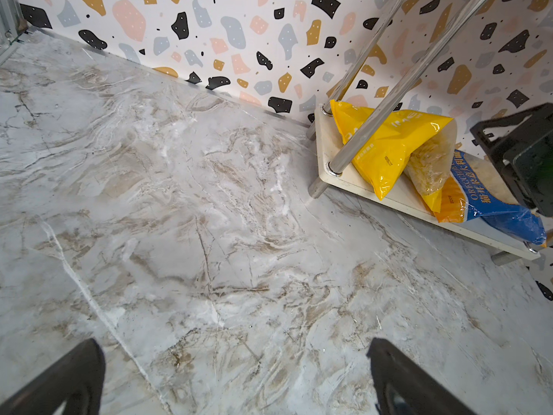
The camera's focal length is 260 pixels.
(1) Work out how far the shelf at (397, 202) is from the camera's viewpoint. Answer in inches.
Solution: 18.9 in
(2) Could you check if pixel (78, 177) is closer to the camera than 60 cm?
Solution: yes
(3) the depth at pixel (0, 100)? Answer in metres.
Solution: 0.315 m
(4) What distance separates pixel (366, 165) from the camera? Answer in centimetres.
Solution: 44.6 cm
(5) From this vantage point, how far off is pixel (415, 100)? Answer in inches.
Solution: 25.2 in
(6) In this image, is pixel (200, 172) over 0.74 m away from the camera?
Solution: no
